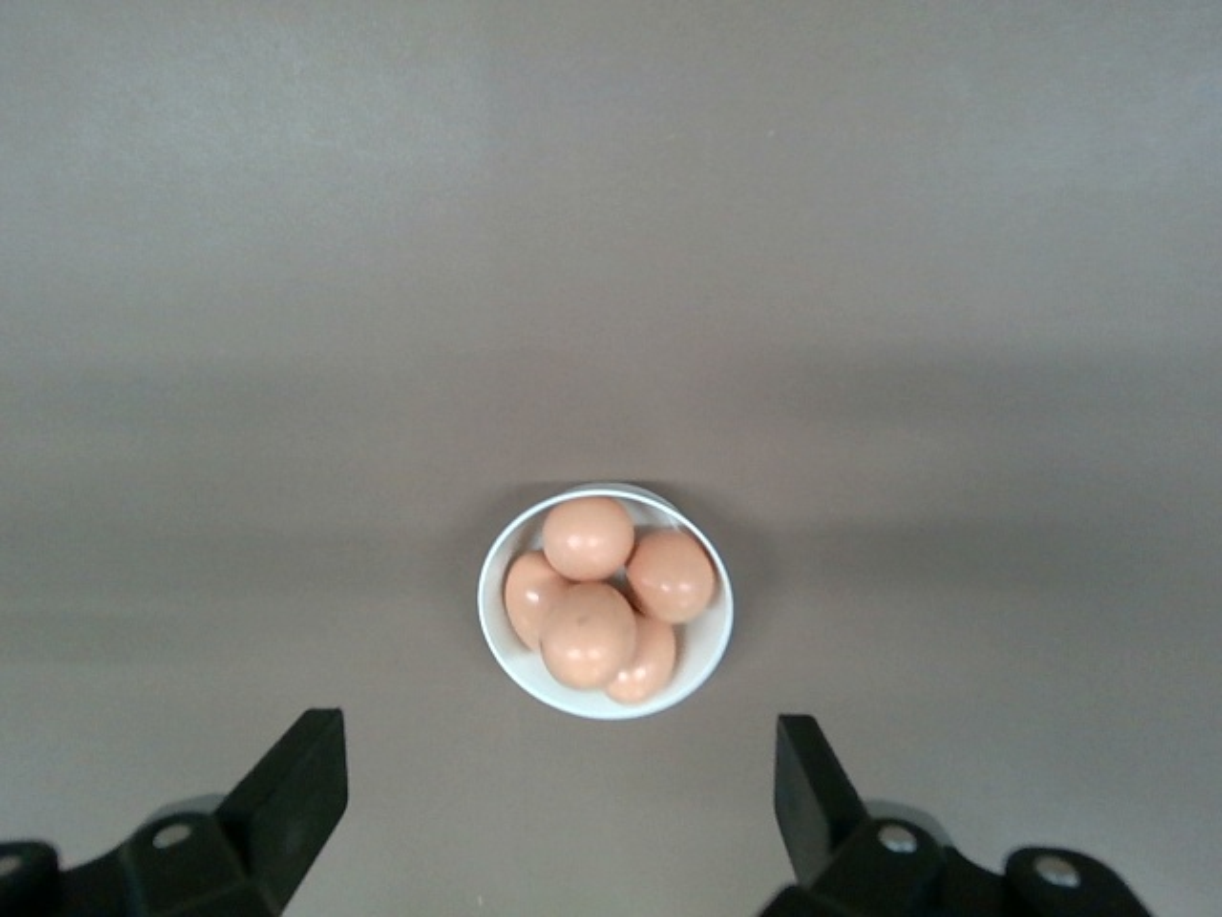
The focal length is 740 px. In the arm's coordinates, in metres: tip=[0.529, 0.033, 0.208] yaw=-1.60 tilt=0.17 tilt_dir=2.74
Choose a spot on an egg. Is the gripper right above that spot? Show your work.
Egg: pixel (587, 530)
Going straight down, the gripper lands at: (613, 479)
Gap right in the picture: about -0.011 m
Gap up in the picture: about -0.016 m
Picture right, in the arm's axes = (cos(yaw), sin(yaw)) = (cos(-1.60), sin(-1.60)) = (-0.029, -1.000)
Picture up, in the arm's axes = (-sin(yaw), cos(yaw)) = (1.000, -0.029)
Move = gap right * picture right + gap up * picture up = -0.011 * (-0.029, -1.000) + (-0.016) * (1.000, -0.029) = (-0.016, 0.011) m
Goal = tip + move = (0.529, 0.033) + (-0.016, 0.011) = (0.513, 0.044) m
Distance to move = sqrt((-0.016)^2 + 0.011^2) = 0.019 m
Lined up (within 0.02 m)? 0.019 < 0.02, so yes
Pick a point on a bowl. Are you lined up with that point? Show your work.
Bowl: pixel (707, 635)
Going straight down, the gripper lands at: (613, 479)
Gap right in the picture: about 0.044 m
Gap up in the picture: about -0.076 m
Picture right, in the arm's axes = (cos(yaw), sin(yaw)) = (cos(-1.60), sin(-1.60)) = (-0.029, -1.000)
Picture up, in the arm's axes = (-sin(yaw), cos(yaw)) = (1.000, -0.029)
Move = gap right * picture right + gap up * picture up = 0.044 * (-0.029, -1.000) + (-0.076) * (1.000, -0.029) = (-0.077, -0.042) m
Goal = tip + move = (0.529, 0.033) + (-0.077, -0.042) = (0.452, -0.009) m
Distance to move = sqrt((-0.077)^2 + (-0.042)^2) = 0.088 m
Lined up (within 0.02 m)? 0.088 >= 0.02, so no
